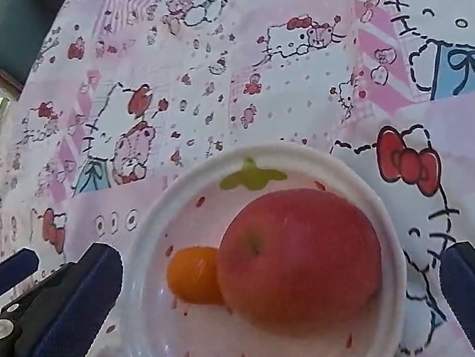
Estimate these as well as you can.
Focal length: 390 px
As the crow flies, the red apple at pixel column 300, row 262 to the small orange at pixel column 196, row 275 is 3 inches.
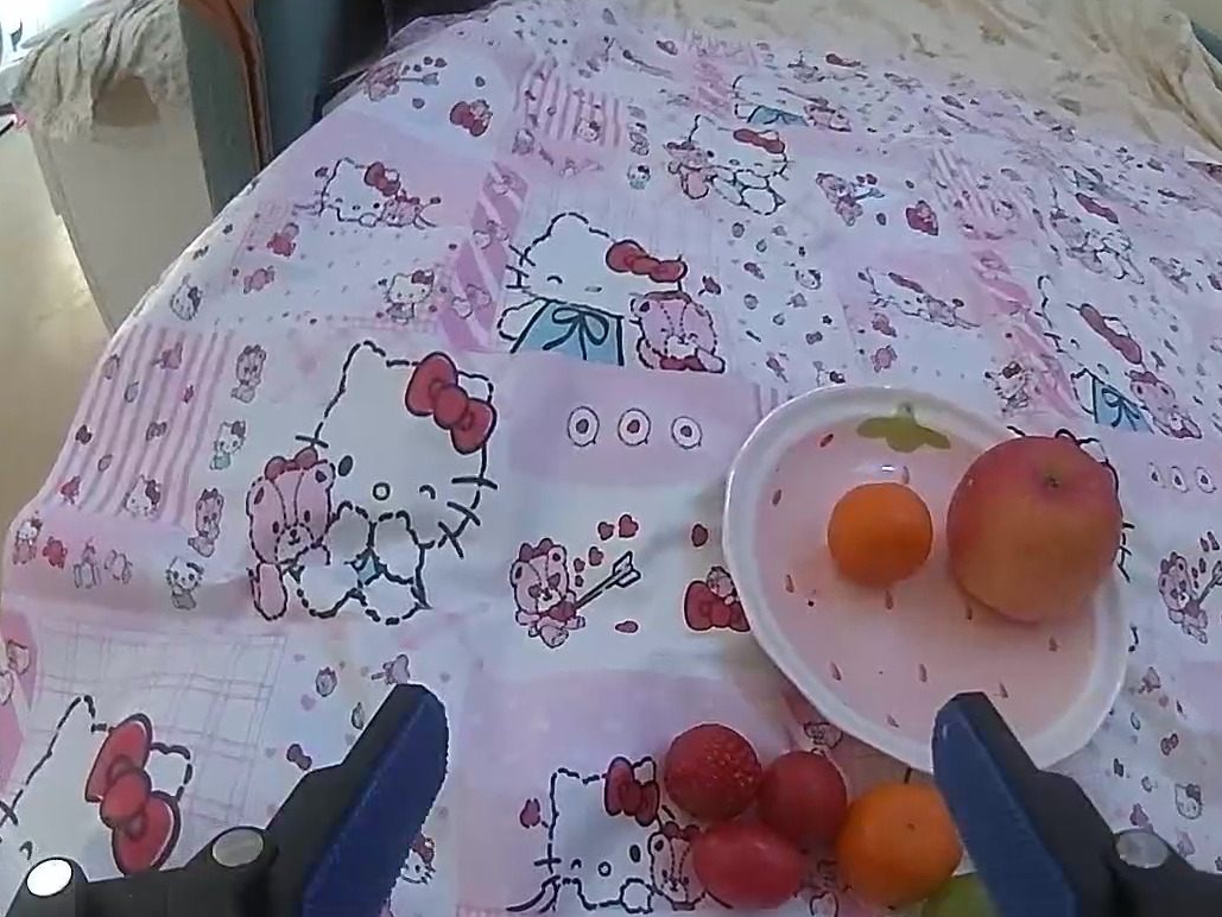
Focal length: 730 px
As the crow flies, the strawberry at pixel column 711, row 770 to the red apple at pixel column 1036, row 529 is 6 inches.
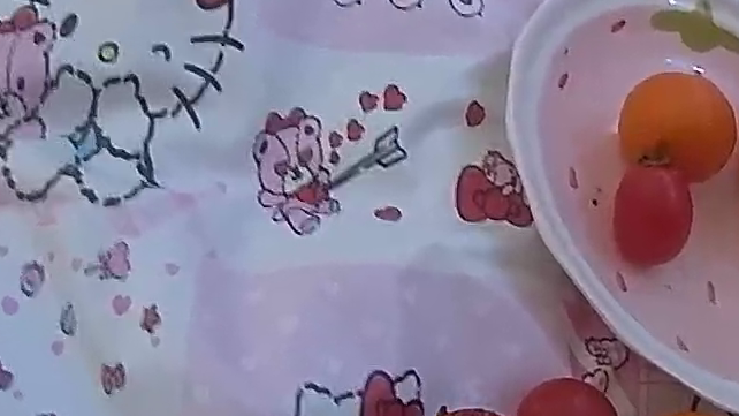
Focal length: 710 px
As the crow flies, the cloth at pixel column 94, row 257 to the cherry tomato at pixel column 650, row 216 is 7 inches.
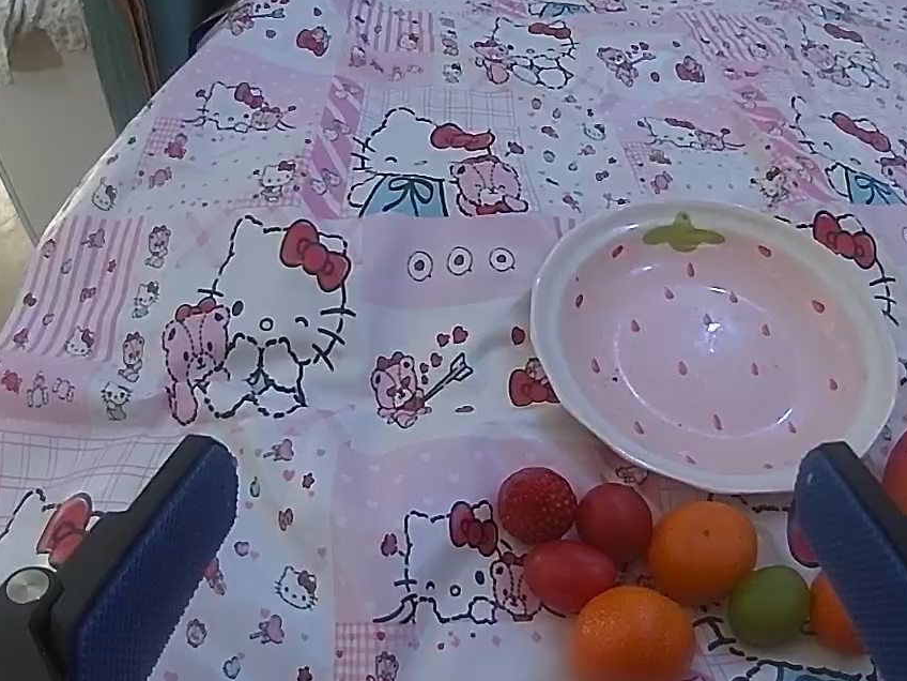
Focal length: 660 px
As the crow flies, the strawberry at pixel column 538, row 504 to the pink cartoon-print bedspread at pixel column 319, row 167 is 10 inches.
